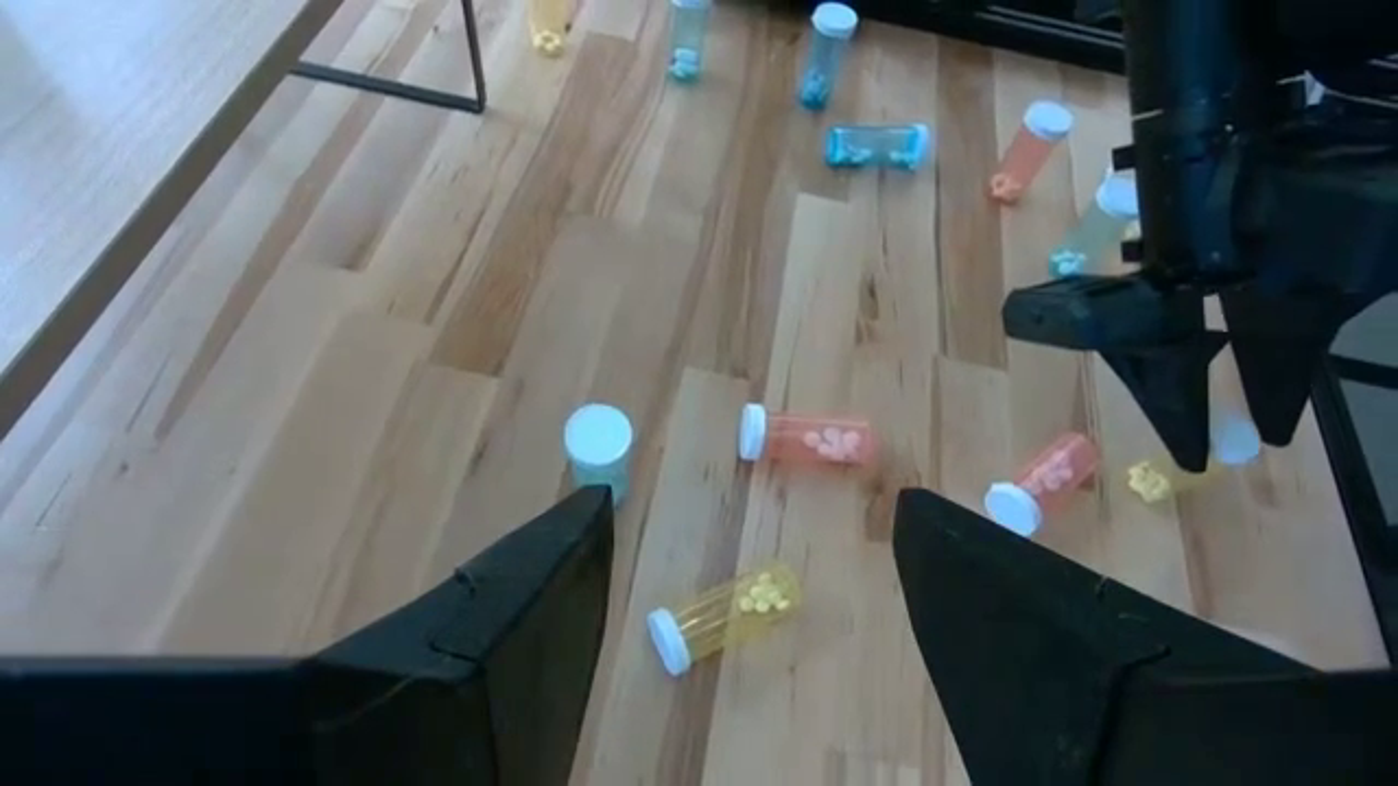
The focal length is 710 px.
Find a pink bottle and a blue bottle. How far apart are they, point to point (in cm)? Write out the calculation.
Pink bottle: pixel (789, 437), depth ≈ 34.7 cm
Blue bottle: pixel (861, 145), depth ≈ 45.4 cm
Difference across the image ≈ 19.2 cm
Depth difference = 45.4 - 34.7 = 10.7 cm
Distance = √(difference across the image² + depth difference²) = √(19.2² + 10.7²) = 22.0 cm
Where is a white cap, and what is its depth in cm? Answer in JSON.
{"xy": [1012, 505], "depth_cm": 33.4}
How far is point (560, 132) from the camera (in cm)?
44.4
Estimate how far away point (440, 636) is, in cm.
6.1
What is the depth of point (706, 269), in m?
0.403
